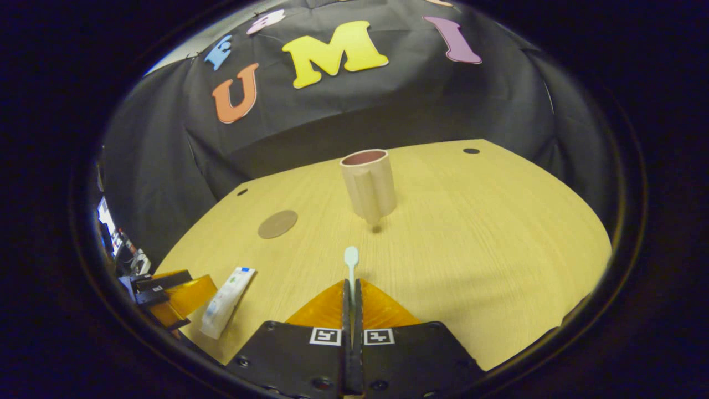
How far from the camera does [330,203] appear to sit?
14.85 inches

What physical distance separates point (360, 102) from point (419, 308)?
2.087 feet

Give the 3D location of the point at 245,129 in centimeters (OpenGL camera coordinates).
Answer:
(-49.3, 37.5, -61.2)

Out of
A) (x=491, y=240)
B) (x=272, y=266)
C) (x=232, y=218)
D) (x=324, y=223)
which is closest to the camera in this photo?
(x=491, y=240)

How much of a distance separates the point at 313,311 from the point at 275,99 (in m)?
0.764

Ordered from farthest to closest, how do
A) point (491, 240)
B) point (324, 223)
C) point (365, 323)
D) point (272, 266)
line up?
point (324, 223) → point (272, 266) → point (491, 240) → point (365, 323)

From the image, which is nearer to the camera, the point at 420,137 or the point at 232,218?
the point at 232,218

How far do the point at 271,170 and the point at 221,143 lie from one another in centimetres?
34.9

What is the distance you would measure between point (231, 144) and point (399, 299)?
36.26 inches

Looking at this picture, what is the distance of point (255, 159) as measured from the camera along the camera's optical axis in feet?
2.263

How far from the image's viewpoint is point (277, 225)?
1.131 ft

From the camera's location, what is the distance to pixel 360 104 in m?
0.521

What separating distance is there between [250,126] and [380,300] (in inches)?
32.46

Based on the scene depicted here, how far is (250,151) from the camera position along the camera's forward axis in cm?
66.6

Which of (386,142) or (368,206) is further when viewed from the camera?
(386,142)

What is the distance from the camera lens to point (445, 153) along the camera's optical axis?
480 mm

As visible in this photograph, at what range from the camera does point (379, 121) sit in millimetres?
553

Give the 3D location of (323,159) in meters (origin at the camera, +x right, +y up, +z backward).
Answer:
(-0.129, 0.197, -0.669)

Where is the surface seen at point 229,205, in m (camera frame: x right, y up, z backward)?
(-0.488, -0.006, -0.557)

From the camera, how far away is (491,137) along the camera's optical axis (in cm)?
49.9

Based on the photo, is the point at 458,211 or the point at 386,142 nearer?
the point at 458,211

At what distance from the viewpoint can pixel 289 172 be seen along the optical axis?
0.682m

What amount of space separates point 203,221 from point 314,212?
0.555 meters
